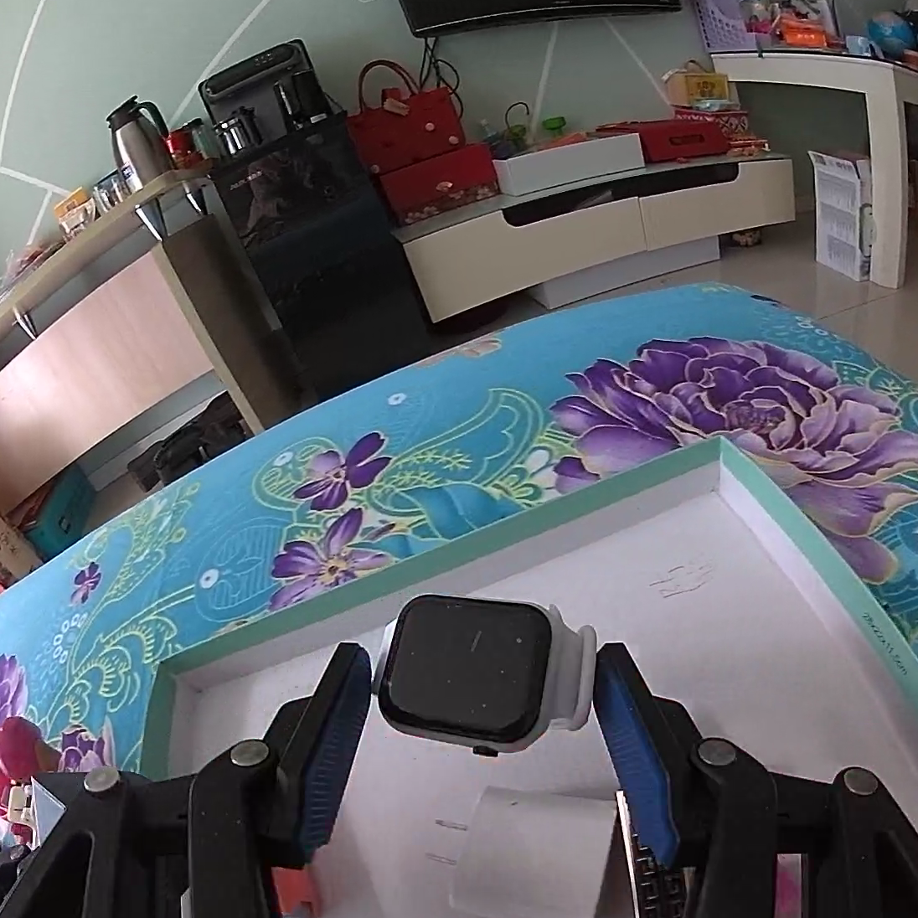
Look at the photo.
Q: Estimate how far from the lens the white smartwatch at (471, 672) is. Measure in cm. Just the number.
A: 11
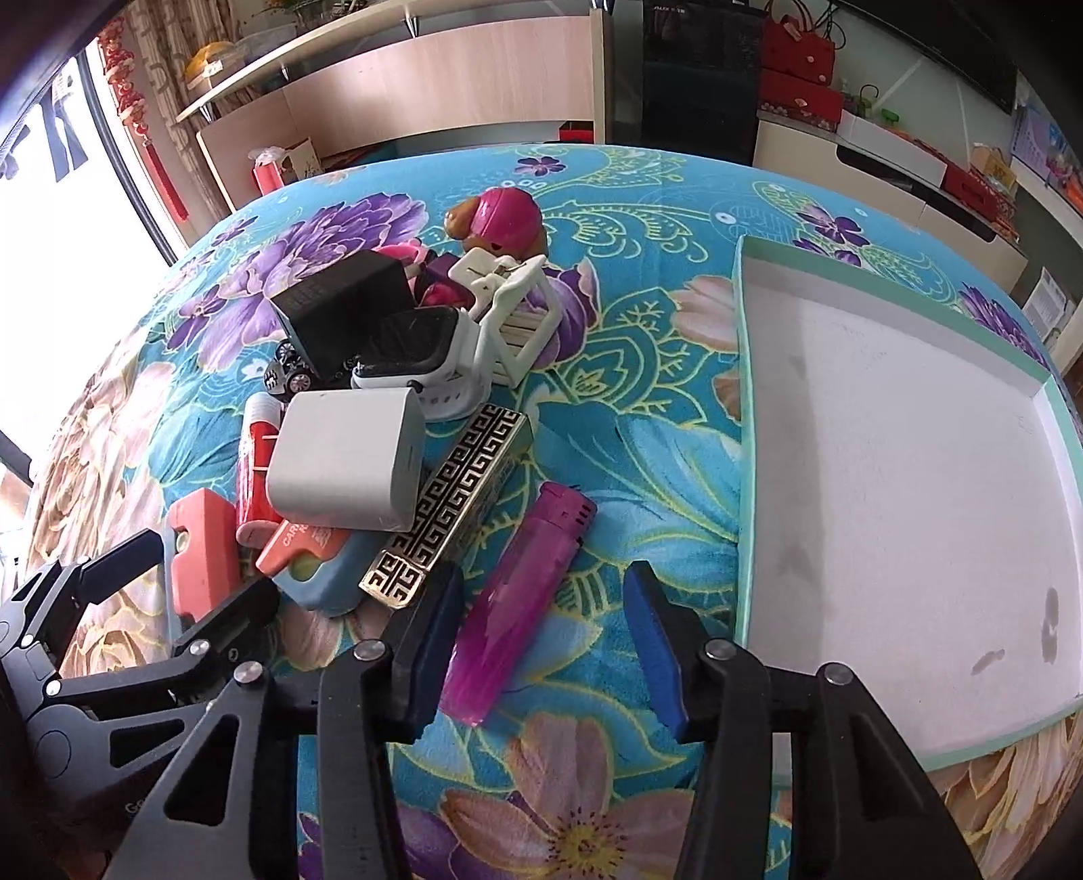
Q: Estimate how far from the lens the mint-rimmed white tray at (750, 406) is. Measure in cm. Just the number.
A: 12
